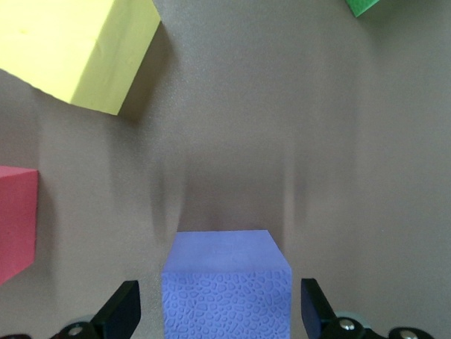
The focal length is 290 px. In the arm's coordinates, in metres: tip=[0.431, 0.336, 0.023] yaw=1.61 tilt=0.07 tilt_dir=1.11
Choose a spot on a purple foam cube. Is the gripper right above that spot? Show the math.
Purple foam cube: pixel (226, 296)
Going straight down, the gripper lands at: (220, 285)
Error right in the image ≈ 0.004 m
Error up in the image ≈ 0.013 m (measured parallel to the ground, though from here the point appears below the landing spot)
Image right, in the arm's axes = (cos(yaw), sin(yaw)) = (cos(1.61), sin(1.61)) = (-0.039, 0.999)
Image up, in the arm's axes = (-sin(yaw), cos(yaw)) = (-0.999, -0.039)
Move = error right × image right + error up × image up = 0.004 × (-0.039, 0.999) + 0.013 × (-0.999, -0.039) = (-0.013, 0.003) m
Goal = tip + move = (0.431, 0.336) + (-0.013, 0.003) = (0.418, 0.339) m
Length of the move = √((-0.013)² + 0.003²) = 0.013 m
Lined up (within 0.02 m)? 0.013 < 0.02, so yes
